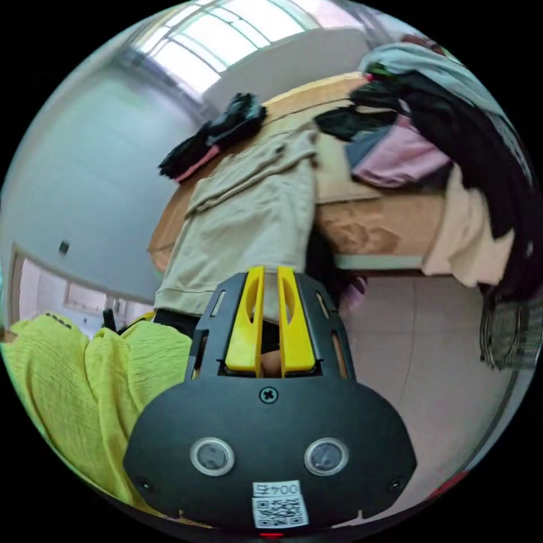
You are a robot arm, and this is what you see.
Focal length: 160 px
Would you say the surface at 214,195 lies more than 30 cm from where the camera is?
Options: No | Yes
Yes

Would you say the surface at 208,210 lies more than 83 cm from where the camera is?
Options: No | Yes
No

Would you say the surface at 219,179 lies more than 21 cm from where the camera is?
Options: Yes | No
Yes

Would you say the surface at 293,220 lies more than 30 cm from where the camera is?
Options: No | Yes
No

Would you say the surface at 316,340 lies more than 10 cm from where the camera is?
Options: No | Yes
No

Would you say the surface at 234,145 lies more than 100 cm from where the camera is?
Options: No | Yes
No

